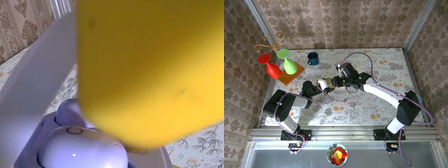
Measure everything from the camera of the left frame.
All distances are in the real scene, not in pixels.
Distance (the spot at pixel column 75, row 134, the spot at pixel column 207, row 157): 26.1 cm
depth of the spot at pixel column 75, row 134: 6.5 cm
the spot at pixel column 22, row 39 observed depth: 71.3 cm
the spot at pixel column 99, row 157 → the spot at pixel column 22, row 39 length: 70.8 cm
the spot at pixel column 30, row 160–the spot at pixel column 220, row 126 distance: 30.8 cm
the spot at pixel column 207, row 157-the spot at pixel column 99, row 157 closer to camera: The spot at pixel column 99, row 157
